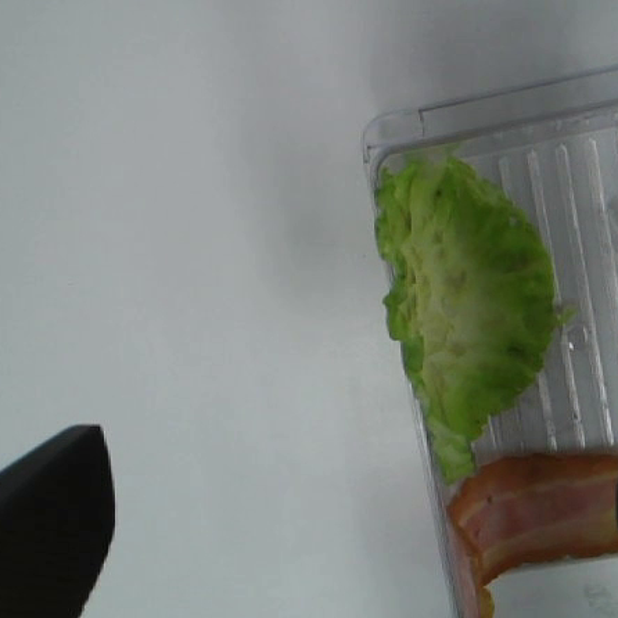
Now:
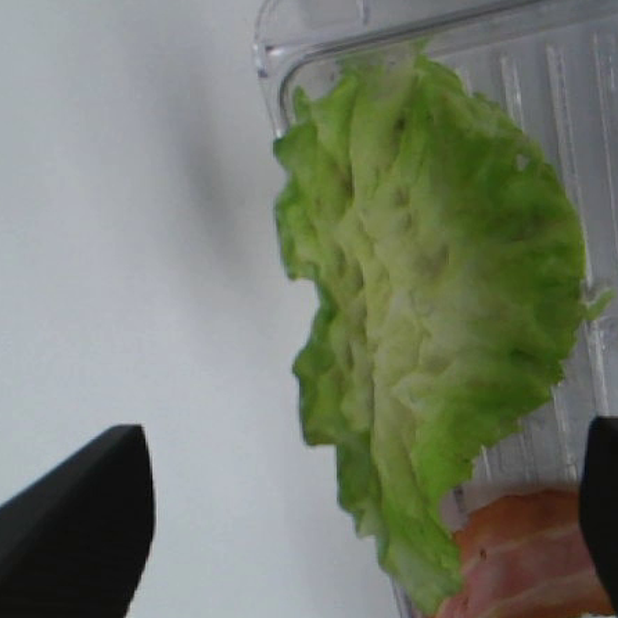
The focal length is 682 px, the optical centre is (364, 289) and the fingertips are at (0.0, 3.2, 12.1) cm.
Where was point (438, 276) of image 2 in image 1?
[459, 291]
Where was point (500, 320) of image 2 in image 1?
[500, 324]
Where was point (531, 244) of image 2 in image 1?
[519, 273]
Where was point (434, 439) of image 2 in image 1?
[456, 403]
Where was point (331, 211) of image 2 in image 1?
[400, 235]
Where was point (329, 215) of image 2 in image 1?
[398, 236]
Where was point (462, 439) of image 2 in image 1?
[474, 408]
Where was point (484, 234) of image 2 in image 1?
[488, 267]
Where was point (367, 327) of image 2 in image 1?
[417, 312]
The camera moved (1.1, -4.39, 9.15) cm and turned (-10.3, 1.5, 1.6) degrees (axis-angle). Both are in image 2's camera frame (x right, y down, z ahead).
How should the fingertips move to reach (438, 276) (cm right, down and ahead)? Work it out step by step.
Match in image 1: (459, 291)
Lens distortion: small
Corrected for the turn = (459, 291) rotated by (10.3, -1.5, -1.6) degrees = (440, 165)
Parallax in y = 165 - 276 = -111 px
Pixels from centre = 165 - 289 = -124 px
Depth = (focal length · move down - pixels from centre · move ahead) / parallax = (682 · (-4.39) - (-124) · 9.15) / (-111) = (-2993.98 - (-1134.6)) / (-111) = -1859.38 / (-111) = 16.8 cm
Right of the camera = (x - centre x) · depth / focal length = (438 - 364) · 16.8 / 682 = 1.8 cm
Down from the camera = (y - centre y) · depth / focal length = (276 - 289) · 16.8 / 682 = -0.3 cm
From the fingertips = (right, down, depth) - fingertips = (1.8, -0.3, 16.8) - (0.0, 3.2, 12.1) = (1.8, -3.5, 4.7) cm
Between the fingers? no
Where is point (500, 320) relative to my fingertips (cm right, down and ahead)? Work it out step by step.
Match in image 1: (500, 324)
Lens distortion: small
Corrected for the turn = (500, 324) rotated by (10.3, -1.5, -1.6) degrees = (482, 197)
Parallax in y = 197 - 320 = -123 px
Pixels from centre = 197 - 289 = -92 px
Depth = (focal length · move down - pixels from centre · move ahead) / parallax = (682 · (-4.39) - (-92) · 9.15) / (-123) = (-2993.98 - (-841.8)) / (-123) = -2152.18 / (-123) = 17.5 cm
Right of the camera = (x - centre x) · depth / focal length = (500 - 364) · 17.5 / 682 = 3.5 cm
Down from the camera = (y - centre y) · depth / focal length = (320 - 289) · 17.5 / 682 = 0.8 cm
From the fingertips = (right, down, depth) - fingertips = (3.5, 0.8, 17.5) - (0.0, 3.2, 12.1) = (3.5, -2.4, 5.4) cm
Between the fingers? no
